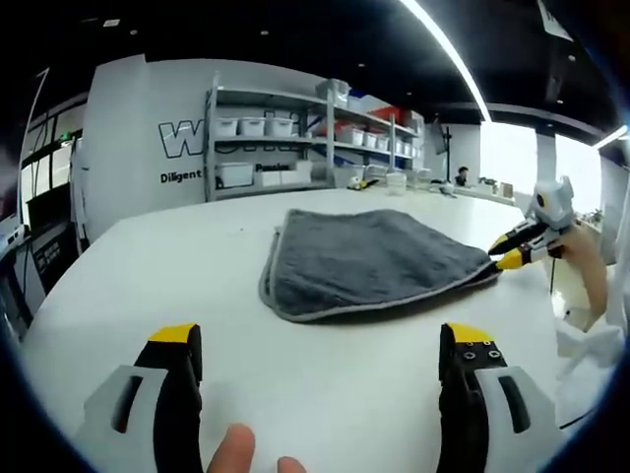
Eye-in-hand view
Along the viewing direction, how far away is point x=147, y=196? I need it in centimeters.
178.0 cm
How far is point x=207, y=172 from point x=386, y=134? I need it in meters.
3.655 m
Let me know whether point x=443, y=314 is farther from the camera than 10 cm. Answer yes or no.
Yes
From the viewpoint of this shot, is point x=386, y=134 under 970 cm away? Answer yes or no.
Yes
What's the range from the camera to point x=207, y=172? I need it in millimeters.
2178 mm
